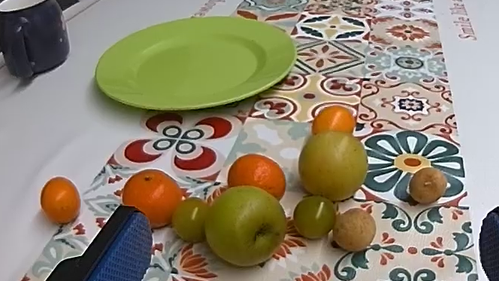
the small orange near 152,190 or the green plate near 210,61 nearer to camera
Between the small orange near 152,190 and the green plate near 210,61, the one closer to the camera is the small orange.
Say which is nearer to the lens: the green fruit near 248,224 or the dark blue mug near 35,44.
Between the green fruit near 248,224 and the dark blue mug near 35,44, the one closer to the camera is the green fruit.
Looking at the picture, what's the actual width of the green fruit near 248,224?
The real width of the green fruit near 248,224 is roughly 0.045 metres.
